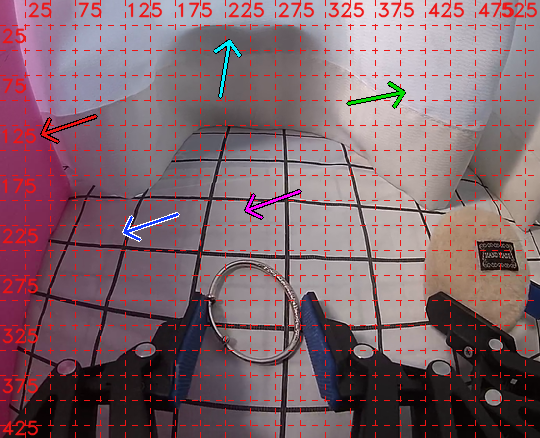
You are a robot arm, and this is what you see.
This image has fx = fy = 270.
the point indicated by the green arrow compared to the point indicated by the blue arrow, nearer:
point indicated by the green arrow
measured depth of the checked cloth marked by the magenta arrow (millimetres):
161
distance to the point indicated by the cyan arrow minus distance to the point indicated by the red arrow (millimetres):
43
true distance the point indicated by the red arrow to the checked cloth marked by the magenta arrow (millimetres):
143
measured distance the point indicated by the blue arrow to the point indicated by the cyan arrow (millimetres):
148
